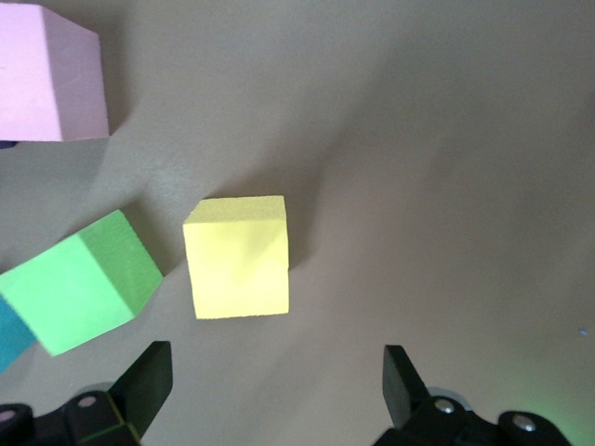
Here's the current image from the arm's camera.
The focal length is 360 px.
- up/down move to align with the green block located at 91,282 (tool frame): 1 inch up
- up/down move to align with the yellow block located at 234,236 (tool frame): 2 inches up
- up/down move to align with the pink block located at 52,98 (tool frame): 5 inches up
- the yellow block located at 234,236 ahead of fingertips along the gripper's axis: 2 inches
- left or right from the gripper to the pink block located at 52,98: Left
